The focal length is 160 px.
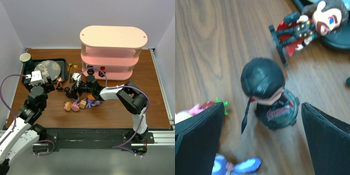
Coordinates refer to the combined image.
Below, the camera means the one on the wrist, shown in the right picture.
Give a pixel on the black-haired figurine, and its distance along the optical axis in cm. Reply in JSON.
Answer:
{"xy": [267, 96], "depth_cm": 13.0}

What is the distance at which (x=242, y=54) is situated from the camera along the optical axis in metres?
0.254

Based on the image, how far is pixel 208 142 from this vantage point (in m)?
0.108

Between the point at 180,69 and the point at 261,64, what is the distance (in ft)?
0.602

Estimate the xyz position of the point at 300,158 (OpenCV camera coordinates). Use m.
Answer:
(0.044, 0.083, 0.187)

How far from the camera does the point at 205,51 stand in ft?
0.880

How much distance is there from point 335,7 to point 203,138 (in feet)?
0.632

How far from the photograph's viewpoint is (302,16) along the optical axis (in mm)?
198

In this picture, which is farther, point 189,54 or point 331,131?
point 189,54

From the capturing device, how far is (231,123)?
0.708 feet

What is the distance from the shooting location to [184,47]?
28.0 cm

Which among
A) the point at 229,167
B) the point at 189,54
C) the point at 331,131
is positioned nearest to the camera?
the point at 331,131

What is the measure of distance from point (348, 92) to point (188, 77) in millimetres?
233

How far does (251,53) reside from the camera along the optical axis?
25.3 cm

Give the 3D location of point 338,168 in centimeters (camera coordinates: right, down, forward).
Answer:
(3.6, 3.8, 7.5)

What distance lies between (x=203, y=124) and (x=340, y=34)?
0.230 meters

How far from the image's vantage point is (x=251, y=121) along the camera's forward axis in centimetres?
21.2

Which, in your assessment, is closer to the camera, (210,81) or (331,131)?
(331,131)
